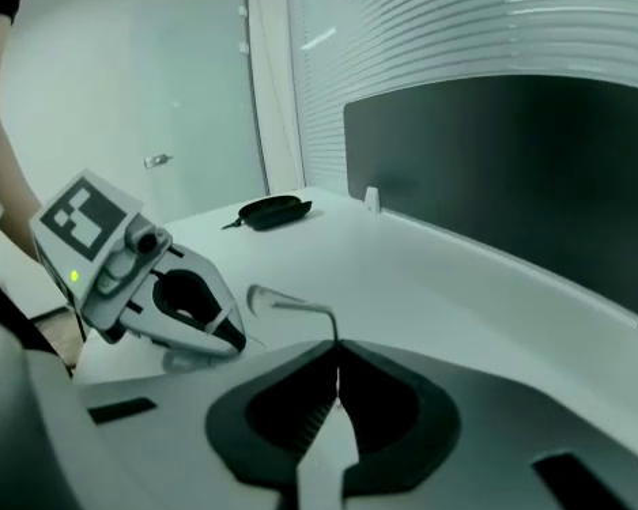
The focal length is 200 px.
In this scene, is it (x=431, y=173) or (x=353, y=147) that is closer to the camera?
(x=431, y=173)

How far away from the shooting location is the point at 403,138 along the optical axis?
1.005ft

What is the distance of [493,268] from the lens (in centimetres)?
22.3

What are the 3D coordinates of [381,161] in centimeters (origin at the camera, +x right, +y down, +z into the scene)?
(12.5, -19.0, 37.7)

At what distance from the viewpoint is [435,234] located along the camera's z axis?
323mm

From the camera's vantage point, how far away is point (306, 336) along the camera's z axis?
198mm

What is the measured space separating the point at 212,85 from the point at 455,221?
165.1 cm

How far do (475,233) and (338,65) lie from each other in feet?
1.769

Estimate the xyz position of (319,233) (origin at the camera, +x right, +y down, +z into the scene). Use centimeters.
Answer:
(0.0, -4.2, 39.2)

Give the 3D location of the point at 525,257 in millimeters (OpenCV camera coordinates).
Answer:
(267, 9, 193)

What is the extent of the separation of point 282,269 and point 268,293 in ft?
0.162

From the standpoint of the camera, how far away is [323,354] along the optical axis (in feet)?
0.316

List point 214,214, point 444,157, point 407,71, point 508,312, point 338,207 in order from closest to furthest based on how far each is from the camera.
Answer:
point 508,312 < point 444,157 < point 407,71 < point 338,207 < point 214,214

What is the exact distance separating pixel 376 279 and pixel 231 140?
1488 millimetres

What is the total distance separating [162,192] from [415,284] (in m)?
1.639

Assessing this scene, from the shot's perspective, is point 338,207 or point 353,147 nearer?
point 353,147

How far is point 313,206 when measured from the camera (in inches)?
21.54

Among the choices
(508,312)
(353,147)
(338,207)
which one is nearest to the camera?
(508,312)

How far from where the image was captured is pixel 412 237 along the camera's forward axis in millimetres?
331

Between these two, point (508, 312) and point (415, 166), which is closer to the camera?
point (508, 312)

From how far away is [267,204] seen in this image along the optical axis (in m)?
0.527

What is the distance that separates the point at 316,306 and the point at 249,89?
63.79 inches

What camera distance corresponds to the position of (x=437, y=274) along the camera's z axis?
24.1 cm
